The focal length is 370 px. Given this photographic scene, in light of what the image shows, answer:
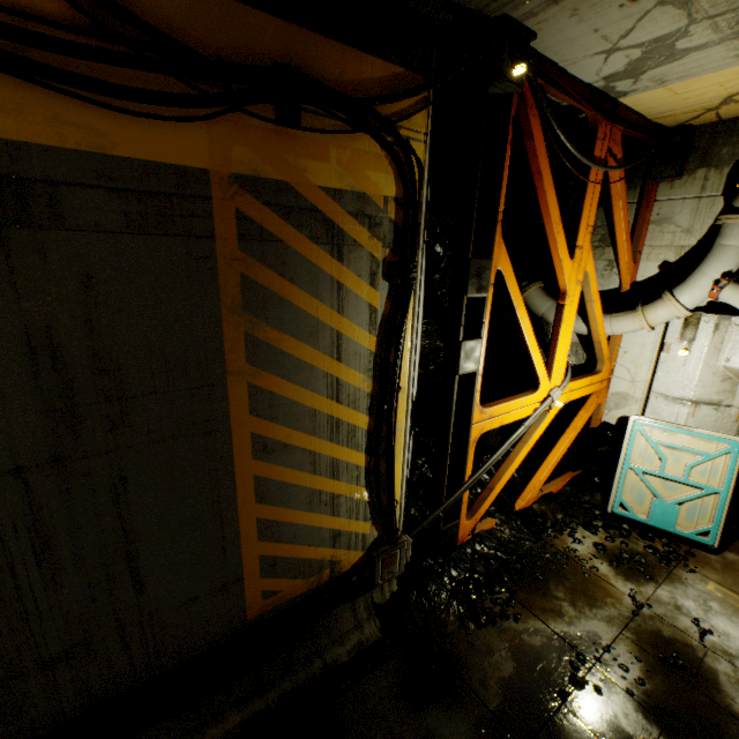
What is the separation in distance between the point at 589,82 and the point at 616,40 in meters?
1.03

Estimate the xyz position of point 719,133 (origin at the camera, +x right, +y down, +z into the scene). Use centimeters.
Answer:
(589, -397, 621)

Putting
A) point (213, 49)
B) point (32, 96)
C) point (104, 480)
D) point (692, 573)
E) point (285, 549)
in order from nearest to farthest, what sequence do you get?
1. point (32, 96)
2. point (213, 49)
3. point (104, 480)
4. point (285, 549)
5. point (692, 573)

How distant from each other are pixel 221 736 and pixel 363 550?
7.45 ft

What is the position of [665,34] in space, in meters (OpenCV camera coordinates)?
(3.14, -3.56, 3.92)

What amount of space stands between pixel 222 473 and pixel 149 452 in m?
0.66

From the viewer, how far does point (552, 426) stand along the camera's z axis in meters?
8.81

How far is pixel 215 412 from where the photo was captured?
128 inches

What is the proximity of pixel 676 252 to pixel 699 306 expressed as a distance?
1.09 metres

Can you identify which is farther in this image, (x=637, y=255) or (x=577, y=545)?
(x=637, y=255)

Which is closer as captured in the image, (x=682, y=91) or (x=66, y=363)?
(x=66, y=363)

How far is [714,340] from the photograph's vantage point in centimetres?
636

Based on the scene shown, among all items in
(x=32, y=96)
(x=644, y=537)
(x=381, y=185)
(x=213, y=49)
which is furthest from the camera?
(x=644, y=537)

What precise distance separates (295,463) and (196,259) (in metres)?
2.17

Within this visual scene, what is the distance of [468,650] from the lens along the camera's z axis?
475 centimetres

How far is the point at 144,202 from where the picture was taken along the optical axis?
2574 millimetres

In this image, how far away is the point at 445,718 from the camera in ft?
13.2

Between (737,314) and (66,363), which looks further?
(737,314)

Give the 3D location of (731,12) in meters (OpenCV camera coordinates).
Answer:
(3.48, -3.43, 3.55)

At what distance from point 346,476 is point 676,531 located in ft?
21.1

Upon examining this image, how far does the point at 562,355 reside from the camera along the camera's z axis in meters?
6.58

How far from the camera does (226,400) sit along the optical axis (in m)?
3.27

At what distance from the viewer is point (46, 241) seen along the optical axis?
2.34 meters
